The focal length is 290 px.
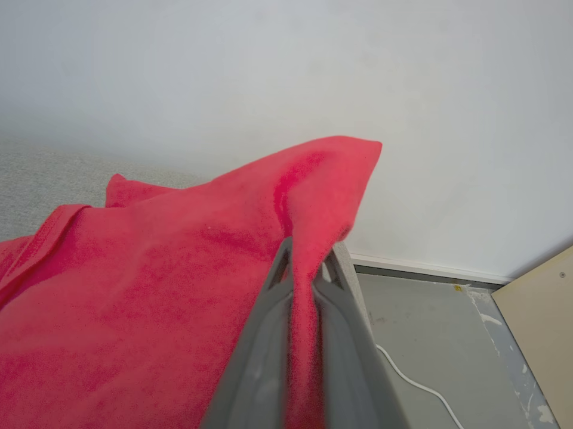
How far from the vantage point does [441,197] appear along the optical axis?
50.4cm

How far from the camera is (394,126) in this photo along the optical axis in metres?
0.41

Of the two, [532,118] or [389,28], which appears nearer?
[389,28]

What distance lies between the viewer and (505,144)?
1.428 ft

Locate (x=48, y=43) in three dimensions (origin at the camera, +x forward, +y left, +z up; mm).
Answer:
(340, 252, 182)

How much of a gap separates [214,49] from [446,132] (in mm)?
327

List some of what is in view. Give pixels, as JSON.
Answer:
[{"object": "grey floor", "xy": [429, 333]}, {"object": "white cord", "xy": [411, 382]}, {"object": "white skirting board", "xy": [429, 269]}]

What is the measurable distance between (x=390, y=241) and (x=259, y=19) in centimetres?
43.2

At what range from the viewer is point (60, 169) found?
0.27 meters

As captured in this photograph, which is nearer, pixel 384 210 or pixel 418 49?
pixel 418 49

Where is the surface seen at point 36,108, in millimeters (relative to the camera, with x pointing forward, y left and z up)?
(386, 301, 127)

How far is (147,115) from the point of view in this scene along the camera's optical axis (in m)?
0.40

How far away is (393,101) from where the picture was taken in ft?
1.27

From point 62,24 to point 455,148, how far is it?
50.8 centimetres

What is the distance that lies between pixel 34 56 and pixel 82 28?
0.07 metres

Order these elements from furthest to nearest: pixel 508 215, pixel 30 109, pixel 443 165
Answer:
1. pixel 508 215
2. pixel 443 165
3. pixel 30 109

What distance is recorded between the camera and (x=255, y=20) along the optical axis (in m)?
0.33

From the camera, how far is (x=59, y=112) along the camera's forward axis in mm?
390
